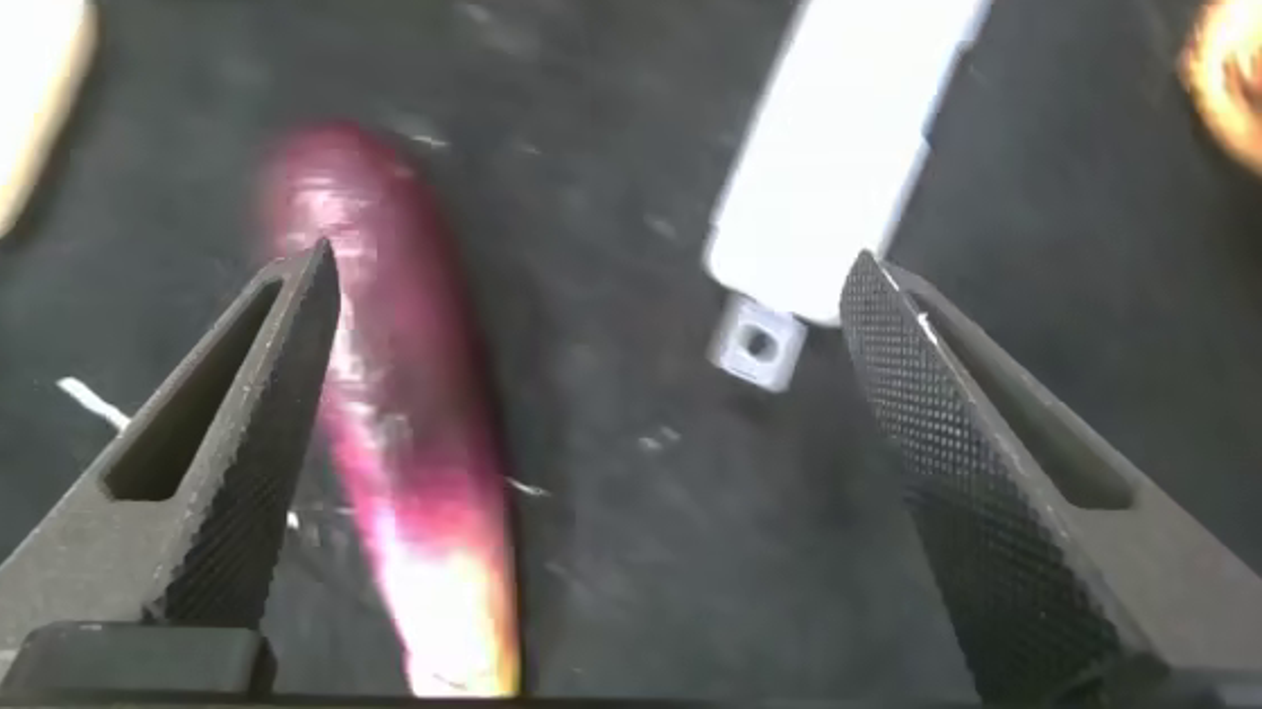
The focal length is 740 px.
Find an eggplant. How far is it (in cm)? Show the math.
Position in the image: (407, 414)
Endpoints: (327, 436), (485, 390)
Size in the image = sqrt((485 - 327)^2 + (436 - 390)^2) = 165 px
Real size ≈ 3.8 cm
Depth = focal length * real size / size in the image = 740 * 3.8 / 165 = 17.0 cm
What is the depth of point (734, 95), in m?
0.190
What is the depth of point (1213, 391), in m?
0.174
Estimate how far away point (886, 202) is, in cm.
18.0
